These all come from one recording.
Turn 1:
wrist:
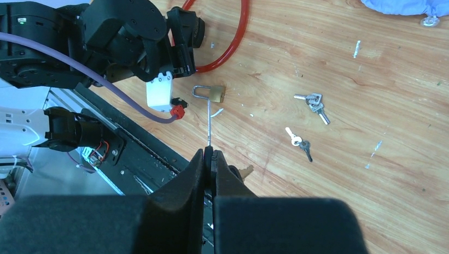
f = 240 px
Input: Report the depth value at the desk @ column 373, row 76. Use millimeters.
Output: Depth: 332 millimeters.
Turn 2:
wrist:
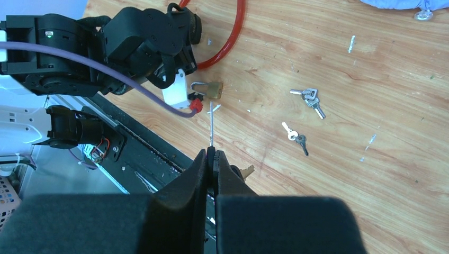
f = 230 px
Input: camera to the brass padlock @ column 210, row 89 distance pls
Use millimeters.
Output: Maybe 432 millimeters.
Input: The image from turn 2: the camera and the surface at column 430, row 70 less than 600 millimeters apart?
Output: yes
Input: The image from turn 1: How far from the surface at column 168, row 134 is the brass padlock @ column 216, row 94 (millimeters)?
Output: They're about 143 millimeters apart.
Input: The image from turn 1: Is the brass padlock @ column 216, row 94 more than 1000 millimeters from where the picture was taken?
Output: no
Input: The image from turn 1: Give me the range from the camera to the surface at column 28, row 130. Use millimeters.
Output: Close to 422 millimeters.
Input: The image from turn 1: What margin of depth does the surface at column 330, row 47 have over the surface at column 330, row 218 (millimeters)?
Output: Around 330 millimeters, I think.
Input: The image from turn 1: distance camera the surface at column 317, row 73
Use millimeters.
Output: The surface at column 317, row 73 sits about 368 millimeters away.
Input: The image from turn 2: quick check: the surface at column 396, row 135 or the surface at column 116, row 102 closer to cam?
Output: The closer one is the surface at column 396, row 135.
